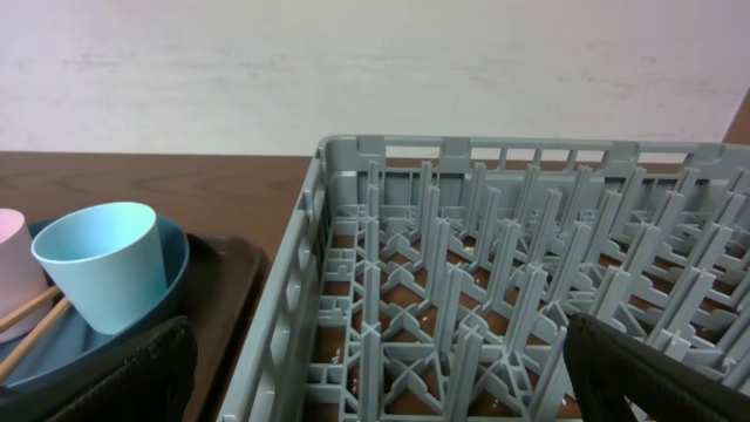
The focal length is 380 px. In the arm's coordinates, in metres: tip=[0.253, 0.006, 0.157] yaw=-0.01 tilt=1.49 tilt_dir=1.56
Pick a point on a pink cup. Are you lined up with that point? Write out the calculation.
Pink cup: at (21, 273)
Spot straight below the gripper: below the image
Offset right in the image ≈ -0.257 m
Offset up in the image ≈ 0.150 m
Image right, in the arm's axes = (cos(yaw), sin(yaw)) = (cos(-0.01), sin(-0.01)) = (1.000, -0.010)
Image up, in the arm's axes = (-sin(yaw), cos(yaw)) = (0.010, 1.000)
Move = offset right × image right + offset up × image up = -0.257 × (1.000, -0.010) + 0.150 × (0.010, 1.000) = (-0.256, 0.153) m
Target = tip + move = (0.253, 0.006) + (-0.256, 0.153) = (-0.003, 0.159) m
Length of the move = √((-0.256)² + 0.153²) = 0.298 m
Lined up (within 0.02 m)? 0.298 ≥ 0.02, so no
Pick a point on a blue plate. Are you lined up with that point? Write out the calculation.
Blue plate: at (72, 344)
Spot straight below the gripper: below the image
Offset right in the image ≈ -0.229 m
Offset up in the image ≈ 0.134 m
Image right, in the arm's axes = (cos(yaw), sin(yaw)) = (cos(-0.01), sin(-0.01)) = (1.000, -0.010)
Image up, in the arm's axes = (-sin(yaw), cos(yaw)) = (0.010, 1.000)
Move = offset right × image right + offset up × image up = -0.229 × (1.000, -0.010) + 0.134 × (0.010, 1.000) = (-0.228, 0.136) m
Target = tip + move = (0.253, 0.006) + (-0.228, 0.136) = (0.025, 0.142) m
Length of the move = √((-0.228)² + 0.136²) = 0.265 m
Lined up (within 0.02 m)? 0.265 ≥ 0.02, so no
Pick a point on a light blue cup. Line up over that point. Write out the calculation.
Light blue cup: at (123, 293)
Spot straight below the gripper: below the image
Offset right in the image ≈ -0.180 m
Offset up in the image ≈ 0.142 m
Image right, in the arm's axes = (cos(yaw), sin(yaw)) = (cos(-0.01), sin(-0.01)) = (1.000, -0.010)
Image up, in the arm's axes = (-sin(yaw), cos(yaw)) = (0.010, 1.000)
Move = offset right × image right + offset up × image up = -0.180 × (1.000, -0.010) + 0.142 × (0.010, 1.000) = (-0.179, 0.144) m
Target = tip + move = (0.253, 0.006) + (-0.179, 0.144) = (0.074, 0.150) m
Length of the move = √((-0.179)² + 0.144²) = 0.230 m
Lined up before moving (within 0.02 m)? 0.230 ≥ 0.02, so no
